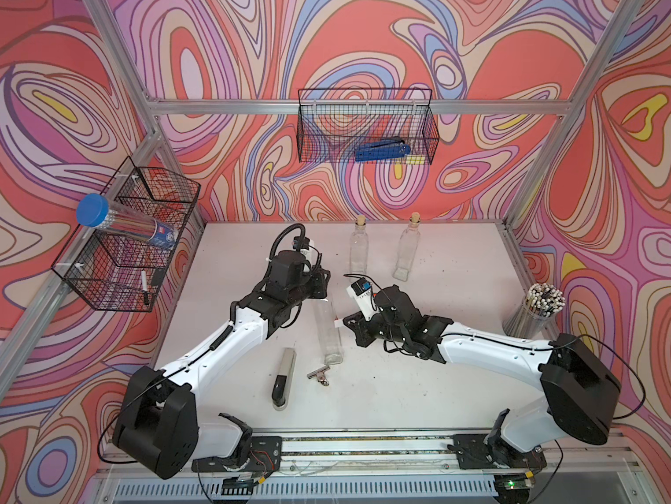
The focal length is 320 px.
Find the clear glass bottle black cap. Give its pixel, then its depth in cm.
(322, 315), 83.0 cm
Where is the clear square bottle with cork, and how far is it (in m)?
(409, 247), 0.939 m
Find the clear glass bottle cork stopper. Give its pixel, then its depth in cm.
(359, 234), 90.2 cm
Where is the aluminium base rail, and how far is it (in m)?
(409, 451), 0.764 m
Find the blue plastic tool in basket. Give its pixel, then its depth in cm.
(393, 149), 91.6 cm
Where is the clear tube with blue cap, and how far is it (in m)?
(94, 210), 0.633 m
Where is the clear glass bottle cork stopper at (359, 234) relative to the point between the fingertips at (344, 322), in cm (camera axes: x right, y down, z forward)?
4.1, -23.0, 7.7
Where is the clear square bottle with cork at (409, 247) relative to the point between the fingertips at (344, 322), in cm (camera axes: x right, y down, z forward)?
18.9, -19.5, 11.3
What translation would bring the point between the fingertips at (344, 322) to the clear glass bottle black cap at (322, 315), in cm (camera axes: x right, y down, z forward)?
-5.5, -1.8, 0.4
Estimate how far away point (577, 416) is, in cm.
43.4
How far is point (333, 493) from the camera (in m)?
0.71
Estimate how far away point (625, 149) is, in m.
0.76
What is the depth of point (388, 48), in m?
0.83
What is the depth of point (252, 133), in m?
0.99
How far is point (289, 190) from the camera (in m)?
1.16
